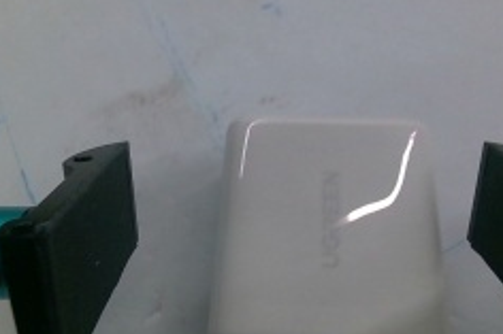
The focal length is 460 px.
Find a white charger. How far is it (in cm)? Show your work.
Pixel: (329, 277)
Opposite edges: (221, 230), (438, 237)
Size in pixels = sqrt((438 - 221)**2 + (237 - 230)**2) = 217 px
Real size ~ 4.3 cm
Distance = focal length * real size / size in pixels = 460 * 4.3 / 217 = 9.1 cm
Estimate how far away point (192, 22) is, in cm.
15.1
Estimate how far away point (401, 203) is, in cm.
9.4
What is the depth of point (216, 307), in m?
0.088
